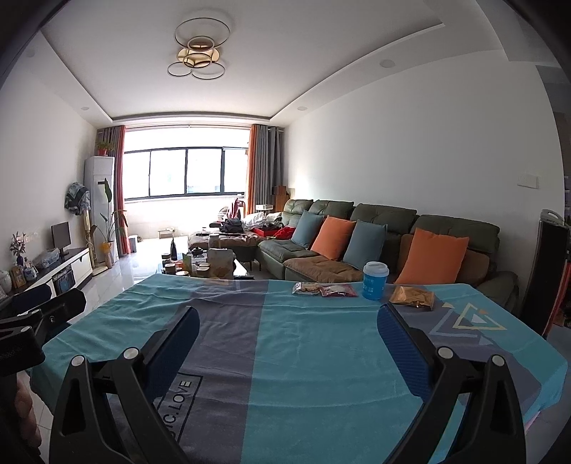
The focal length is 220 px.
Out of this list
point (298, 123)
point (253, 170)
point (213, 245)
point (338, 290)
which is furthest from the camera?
point (253, 170)

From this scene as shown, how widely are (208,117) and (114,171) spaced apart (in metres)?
1.879

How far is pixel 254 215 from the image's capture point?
341.2 cm

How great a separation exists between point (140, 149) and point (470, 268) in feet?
20.054

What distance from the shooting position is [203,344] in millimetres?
295

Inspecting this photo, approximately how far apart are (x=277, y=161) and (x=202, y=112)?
5.708 feet

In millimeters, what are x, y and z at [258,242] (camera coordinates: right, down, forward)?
(-363, -58, 2693)

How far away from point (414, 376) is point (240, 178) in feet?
18.890

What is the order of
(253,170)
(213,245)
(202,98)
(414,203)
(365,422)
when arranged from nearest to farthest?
(365,422)
(414,203)
(213,245)
(202,98)
(253,170)

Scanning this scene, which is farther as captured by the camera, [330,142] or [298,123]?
[298,123]

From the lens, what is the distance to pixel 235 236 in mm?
2765

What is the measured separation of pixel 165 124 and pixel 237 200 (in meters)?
2.103

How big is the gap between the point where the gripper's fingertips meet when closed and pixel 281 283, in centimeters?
41.9

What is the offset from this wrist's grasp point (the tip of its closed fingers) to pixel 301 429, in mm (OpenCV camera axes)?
(13, 148, 35)

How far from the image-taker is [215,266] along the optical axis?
1260 mm

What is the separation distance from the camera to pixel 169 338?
75 mm

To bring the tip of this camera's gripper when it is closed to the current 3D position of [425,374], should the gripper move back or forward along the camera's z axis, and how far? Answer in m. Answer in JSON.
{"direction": "back", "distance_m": 0.072}

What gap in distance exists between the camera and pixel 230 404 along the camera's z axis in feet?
0.630

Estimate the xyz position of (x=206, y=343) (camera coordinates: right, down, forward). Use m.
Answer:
(-0.126, 0.149, 0.298)

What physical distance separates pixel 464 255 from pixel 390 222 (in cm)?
75.8

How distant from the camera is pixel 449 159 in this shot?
1.290 meters

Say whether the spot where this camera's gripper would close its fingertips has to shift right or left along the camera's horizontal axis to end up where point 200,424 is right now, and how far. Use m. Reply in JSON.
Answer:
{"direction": "left", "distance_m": 0.091}

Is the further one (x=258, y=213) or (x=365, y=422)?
(x=258, y=213)

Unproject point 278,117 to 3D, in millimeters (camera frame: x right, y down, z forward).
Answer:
(-156, -2306, 3413)

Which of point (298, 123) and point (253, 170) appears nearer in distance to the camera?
point (298, 123)

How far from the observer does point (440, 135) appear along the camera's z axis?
1309mm

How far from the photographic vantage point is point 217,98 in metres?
2.584
